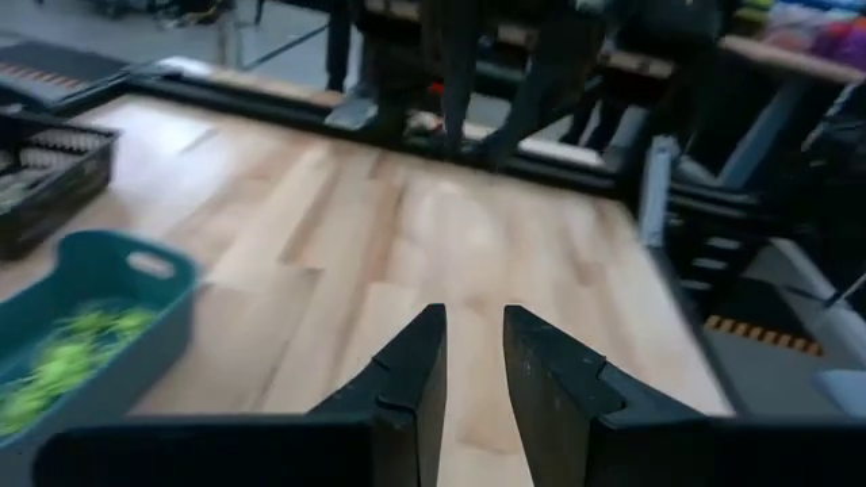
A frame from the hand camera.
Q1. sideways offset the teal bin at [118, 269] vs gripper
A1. Approximately 9.3 in to the left.

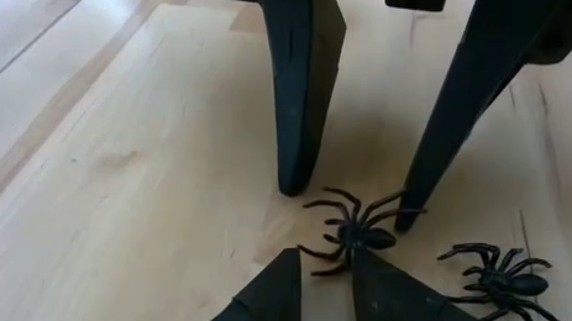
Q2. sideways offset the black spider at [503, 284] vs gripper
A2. Approximately 1.8 in to the right.

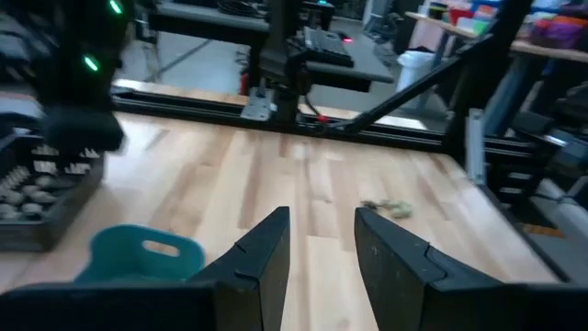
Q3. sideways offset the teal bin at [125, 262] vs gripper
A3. Approximately 6.7 in to the left.

